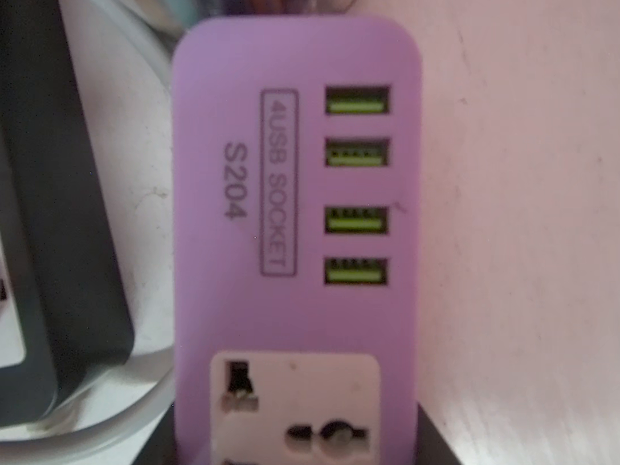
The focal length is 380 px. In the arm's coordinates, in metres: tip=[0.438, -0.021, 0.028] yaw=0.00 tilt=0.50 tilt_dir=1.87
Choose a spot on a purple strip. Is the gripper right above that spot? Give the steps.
Purple strip: at (295, 217)
Where the gripper would land: (292, 421)
Offset right in the image ~ 0.005 m
Offset up in the image ~ 0.048 m
Image right, in the arm's axes = (cos(yaw), sin(yaw)) = (cos(0.00), sin(0.00)) = (1.000, 0.000)
Image up, in the arm's axes = (-sin(yaw), cos(yaw)) = (0.000, 1.000)
Move = offset right * image right + offset up * image up = 0.005 * (1.000, 0.000) + 0.048 * (0.000, 1.000) = (0.005, 0.048) m
New position = tip + move = (0.438, -0.021) + (0.005, 0.048) = (0.443, 0.027) m
Length of the move = sqrt(0.005**2 + 0.048**2) = 0.048 m
Lined up (within 0.02 m)? 0.048 >= 0.02, so no
